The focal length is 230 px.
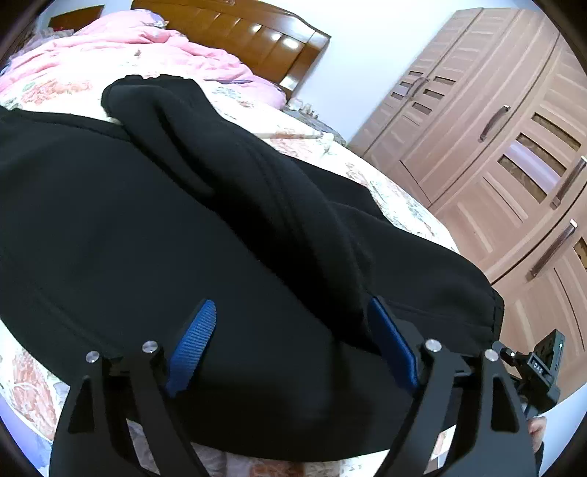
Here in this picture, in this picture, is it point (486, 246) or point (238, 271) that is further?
point (486, 246)

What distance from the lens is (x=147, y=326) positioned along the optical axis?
3.90 inches

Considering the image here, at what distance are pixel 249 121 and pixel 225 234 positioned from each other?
258mm

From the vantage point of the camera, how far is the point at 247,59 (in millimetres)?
1170

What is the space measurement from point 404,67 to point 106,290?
208.1cm

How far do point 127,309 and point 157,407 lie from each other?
76 millimetres

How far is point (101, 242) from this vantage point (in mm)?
106

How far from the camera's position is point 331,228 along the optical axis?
0.491ft

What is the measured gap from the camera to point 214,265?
0.475ft

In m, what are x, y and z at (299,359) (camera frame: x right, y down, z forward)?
(0.005, 0.075, 0.132)

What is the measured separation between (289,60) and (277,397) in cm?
175.5

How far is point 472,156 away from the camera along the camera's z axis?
0.60m

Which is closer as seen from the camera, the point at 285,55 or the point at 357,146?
the point at 285,55

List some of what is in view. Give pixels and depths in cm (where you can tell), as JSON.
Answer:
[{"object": "flowered bed sheet", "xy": [389, 190], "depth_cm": 48.0}, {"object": "tall wooden wardrobe", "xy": [495, 128]}, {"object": "wooden headboard", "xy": [257, 32]}, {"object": "pink quilt", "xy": [120, 48]}]

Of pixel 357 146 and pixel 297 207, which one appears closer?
pixel 297 207

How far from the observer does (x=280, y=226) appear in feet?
0.49

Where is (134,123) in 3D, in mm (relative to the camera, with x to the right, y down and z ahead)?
(-159, -121, 165)

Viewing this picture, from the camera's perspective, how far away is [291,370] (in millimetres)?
125
